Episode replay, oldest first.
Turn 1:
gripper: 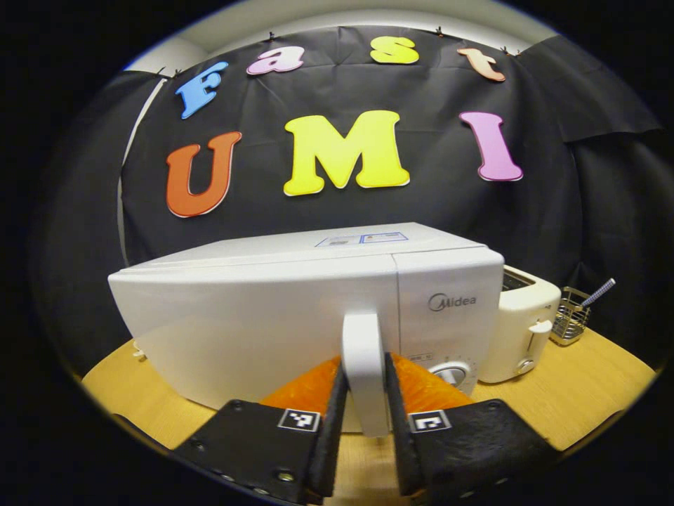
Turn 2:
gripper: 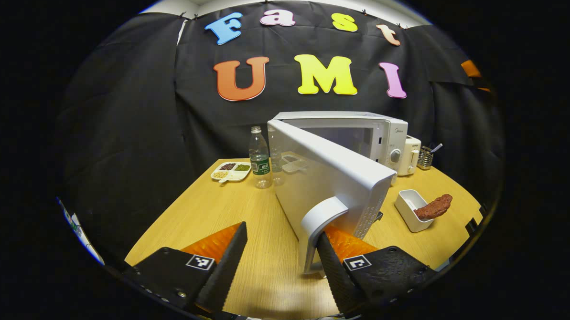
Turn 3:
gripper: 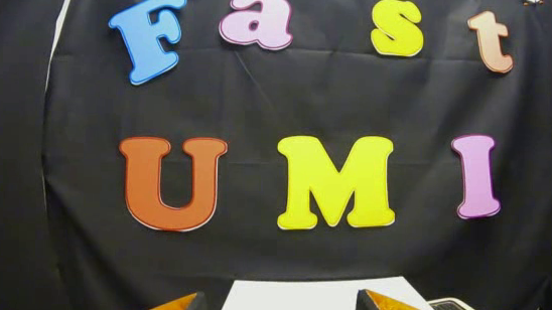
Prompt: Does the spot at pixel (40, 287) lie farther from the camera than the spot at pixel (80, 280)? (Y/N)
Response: N

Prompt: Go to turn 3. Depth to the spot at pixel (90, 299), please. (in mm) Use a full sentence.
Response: The distance between the camera and the spot at pixel (90, 299) comes out to 845 mm.

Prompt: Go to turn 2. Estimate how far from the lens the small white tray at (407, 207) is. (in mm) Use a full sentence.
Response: From where the picture was taken, the small white tray at (407, 207) is about 290 mm away.

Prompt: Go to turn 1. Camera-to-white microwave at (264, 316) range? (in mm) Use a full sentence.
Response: From where the picture was taken, the white microwave at (264, 316) is about 144 mm away.

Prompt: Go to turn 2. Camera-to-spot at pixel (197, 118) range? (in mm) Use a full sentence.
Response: The z-distance from the camera to the spot at pixel (197, 118) is 772 mm.

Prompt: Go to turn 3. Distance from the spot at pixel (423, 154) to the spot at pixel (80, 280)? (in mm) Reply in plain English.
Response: Straight-line distance, the spot at pixel (80, 280) to the spot at pixel (423, 154): 1213 mm.

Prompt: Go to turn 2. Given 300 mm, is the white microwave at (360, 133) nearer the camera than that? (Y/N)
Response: N

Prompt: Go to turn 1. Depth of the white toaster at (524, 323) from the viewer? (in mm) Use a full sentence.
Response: From where the picture was taken, the white toaster at (524, 323) is about 188 mm away.

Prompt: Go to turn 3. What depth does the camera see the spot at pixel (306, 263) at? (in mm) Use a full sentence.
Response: From where the picture was taken, the spot at pixel (306, 263) is about 908 mm away.

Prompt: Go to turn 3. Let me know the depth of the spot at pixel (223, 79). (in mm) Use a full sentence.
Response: The depth of the spot at pixel (223, 79) is 953 mm.

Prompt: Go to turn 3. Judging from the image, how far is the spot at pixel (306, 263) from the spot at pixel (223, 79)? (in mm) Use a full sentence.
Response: Going straight from the spot at pixel (306, 263) to the spot at pixel (223, 79) covers 681 mm.

